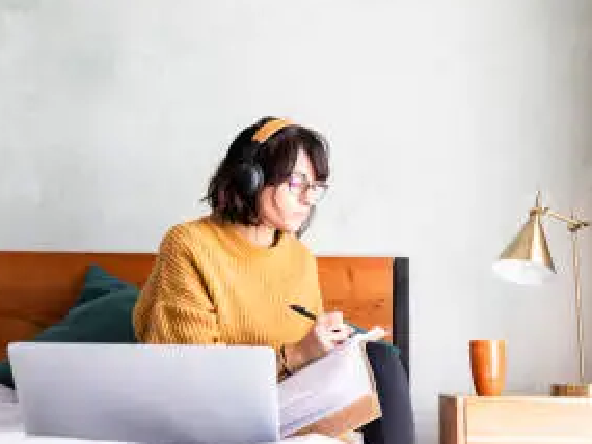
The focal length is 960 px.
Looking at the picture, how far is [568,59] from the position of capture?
116 inches

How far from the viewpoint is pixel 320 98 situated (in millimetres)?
2945

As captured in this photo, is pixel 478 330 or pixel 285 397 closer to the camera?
pixel 285 397

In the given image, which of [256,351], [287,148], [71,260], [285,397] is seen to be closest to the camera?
[256,351]

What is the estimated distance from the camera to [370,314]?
2.76 metres

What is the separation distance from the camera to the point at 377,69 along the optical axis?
9.69 ft

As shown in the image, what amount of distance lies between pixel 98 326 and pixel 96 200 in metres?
0.58

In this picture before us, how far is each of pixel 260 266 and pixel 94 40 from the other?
1232mm

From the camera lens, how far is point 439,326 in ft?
9.32

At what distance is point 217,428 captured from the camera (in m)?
1.34

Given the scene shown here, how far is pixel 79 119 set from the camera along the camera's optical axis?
9.73ft

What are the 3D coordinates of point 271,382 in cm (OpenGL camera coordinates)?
(-3, -22, -133)

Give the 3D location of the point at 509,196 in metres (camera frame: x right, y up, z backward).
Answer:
(0.65, 0.08, -2.88)

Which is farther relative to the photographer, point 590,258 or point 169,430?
point 590,258

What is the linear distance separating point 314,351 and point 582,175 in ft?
4.65

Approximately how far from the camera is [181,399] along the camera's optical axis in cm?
133

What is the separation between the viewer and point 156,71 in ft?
9.78

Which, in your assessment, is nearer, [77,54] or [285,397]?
[285,397]

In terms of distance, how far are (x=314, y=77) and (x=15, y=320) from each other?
3.79 feet

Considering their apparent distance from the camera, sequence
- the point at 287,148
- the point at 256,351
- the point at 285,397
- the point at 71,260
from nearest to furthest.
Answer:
the point at 256,351, the point at 285,397, the point at 287,148, the point at 71,260

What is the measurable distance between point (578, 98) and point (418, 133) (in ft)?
1.64

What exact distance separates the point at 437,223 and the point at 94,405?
5.59 feet

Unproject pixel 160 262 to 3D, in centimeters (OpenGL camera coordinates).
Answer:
(-29, -9, -206)
